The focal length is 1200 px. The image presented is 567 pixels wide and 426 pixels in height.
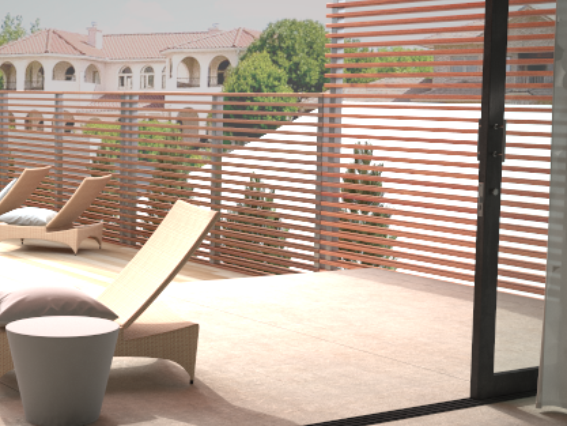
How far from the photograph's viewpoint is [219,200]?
39.6 feet

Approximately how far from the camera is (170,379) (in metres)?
5.83

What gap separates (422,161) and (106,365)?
4.98 metres

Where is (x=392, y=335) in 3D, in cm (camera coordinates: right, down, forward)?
(64, 72, 709)

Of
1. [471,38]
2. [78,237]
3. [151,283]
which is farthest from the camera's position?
[78,237]

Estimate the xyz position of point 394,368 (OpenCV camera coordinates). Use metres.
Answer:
(0.57, 0.80, 6.20)

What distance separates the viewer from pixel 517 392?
5.62 meters

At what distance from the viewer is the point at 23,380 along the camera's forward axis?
4920 millimetres

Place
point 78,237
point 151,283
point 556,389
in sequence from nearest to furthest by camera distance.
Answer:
point 556,389, point 151,283, point 78,237

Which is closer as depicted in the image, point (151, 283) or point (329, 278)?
point (151, 283)

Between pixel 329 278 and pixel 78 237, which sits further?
pixel 78 237

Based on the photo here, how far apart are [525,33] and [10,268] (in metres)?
7.28

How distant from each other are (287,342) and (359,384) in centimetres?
105

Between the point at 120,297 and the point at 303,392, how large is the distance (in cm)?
107

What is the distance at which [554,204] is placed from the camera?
5253 millimetres

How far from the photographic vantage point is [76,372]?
487cm

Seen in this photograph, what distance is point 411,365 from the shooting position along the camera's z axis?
6282 millimetres

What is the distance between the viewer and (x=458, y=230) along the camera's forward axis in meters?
9.19

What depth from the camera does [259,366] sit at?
6155 mm

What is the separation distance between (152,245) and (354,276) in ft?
11.5

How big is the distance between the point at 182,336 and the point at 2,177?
37.2 ft

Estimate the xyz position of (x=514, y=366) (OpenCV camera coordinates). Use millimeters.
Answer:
(1077, 717, 5626)

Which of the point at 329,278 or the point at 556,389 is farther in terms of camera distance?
the point at 329,278
